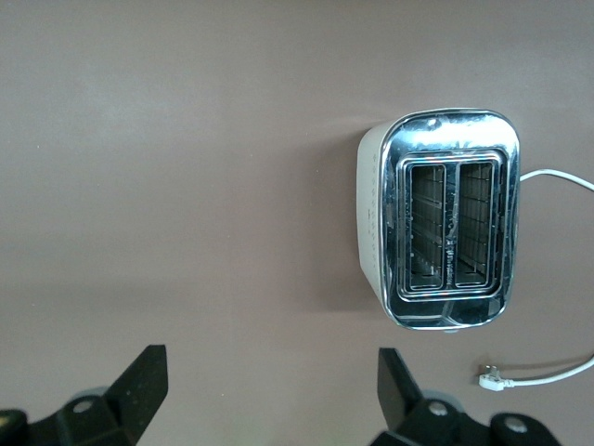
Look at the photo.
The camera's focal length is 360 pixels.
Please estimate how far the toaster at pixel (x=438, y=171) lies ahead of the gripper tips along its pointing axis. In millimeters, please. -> 247 mm.
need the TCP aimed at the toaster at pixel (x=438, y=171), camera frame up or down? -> Up.
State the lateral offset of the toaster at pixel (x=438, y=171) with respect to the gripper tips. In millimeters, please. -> 169 mm to the right.
